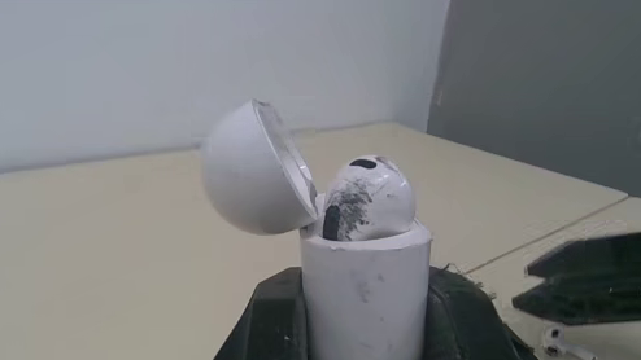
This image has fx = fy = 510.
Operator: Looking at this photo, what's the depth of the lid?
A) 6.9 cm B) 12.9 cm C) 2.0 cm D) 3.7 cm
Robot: A) 6.9 cm
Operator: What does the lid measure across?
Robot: 1.5 cm.
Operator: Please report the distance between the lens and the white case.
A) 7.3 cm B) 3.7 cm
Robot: A) 7.3 cm
